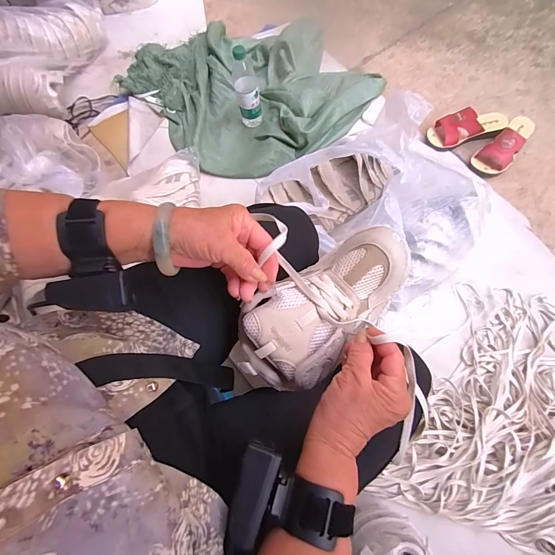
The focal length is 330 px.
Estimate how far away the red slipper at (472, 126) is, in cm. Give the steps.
Edges: (427, 142), (506, 116)
Actual size parallel to the image plane ≈ 23.5 cm
Size in pixels = √((506 - 427)² + (142 - 116)²) = 83 px
Depth = focal length × actual size / size in pixels = 330 × 23.5 / 83 = 93.4 cm
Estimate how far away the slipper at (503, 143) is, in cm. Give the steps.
Edges: (476, 171), (532, 120)
Actual size parallel to the image plane ≈ 20.7 cm
Size in pixels = √((532 - 476)² + (171 - 120)²) = 76 px
Depth = focal length × actual size / size in pixels = 330 × 20.7 / 76 = 89.9 cm
